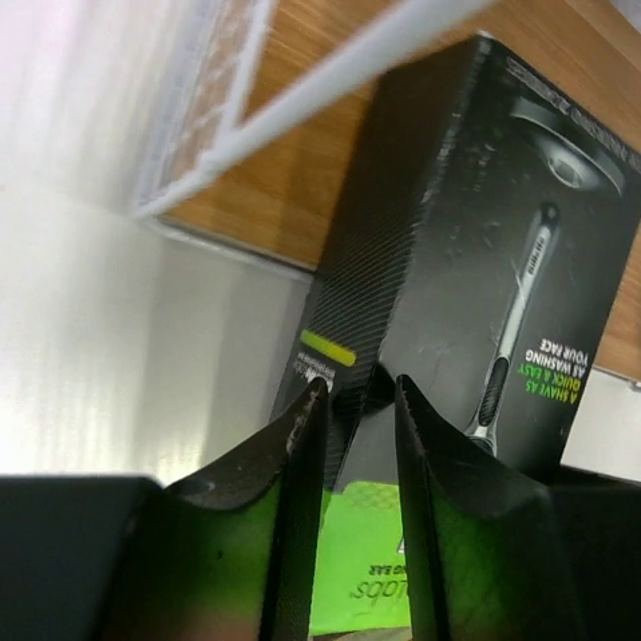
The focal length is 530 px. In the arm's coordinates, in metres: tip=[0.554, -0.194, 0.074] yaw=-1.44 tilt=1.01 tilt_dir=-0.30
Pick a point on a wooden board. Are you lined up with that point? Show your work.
Wooden board: pixel (269, 205)
Where the gripper would land if lowered straight down: (356, 387)
Error right in the picture ≈ -0.008 m
Error up in the picture ≈ 0.059 m
Picture right, in the arm's axes = (cos(yaw), sin(yaw)) = (cos(-1.44), sin(-1.44)) = (0.130, -0.991)
Picture up, in the arm's axes = (-sin(yaw), cos(yaw)) = (0.991, 0.130)
Move = error right × picture right + error up × picture up = -0.008 × (0.130, -0.991) + 0.059 × (0.991, 0.130) = (0.057, 0.016) m
Target = tip + move = (0.554, -0.194) + (0.057, 0.016) = (0.611, -0.178) m
Length of the move = √(0.057² + 0.016²) = 0.059 m
Lined up (within 0.02 m)? 0.059 ≥ 0.02, so no
